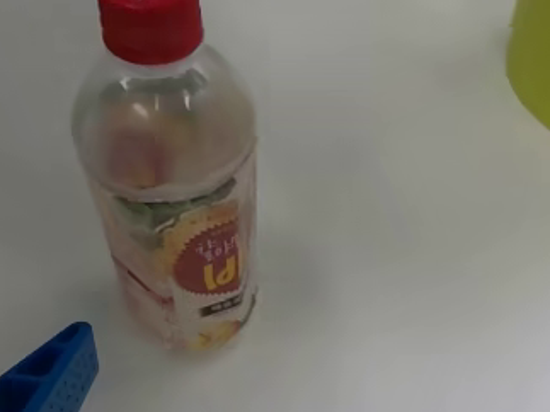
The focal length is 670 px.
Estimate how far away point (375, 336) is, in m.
0.359
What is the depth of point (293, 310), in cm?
36.3
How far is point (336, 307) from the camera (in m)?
0.367
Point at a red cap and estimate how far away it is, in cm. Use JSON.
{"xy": [140, 5], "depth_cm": 19.3}
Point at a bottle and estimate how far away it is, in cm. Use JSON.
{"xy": [166, 145], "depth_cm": 22.4}
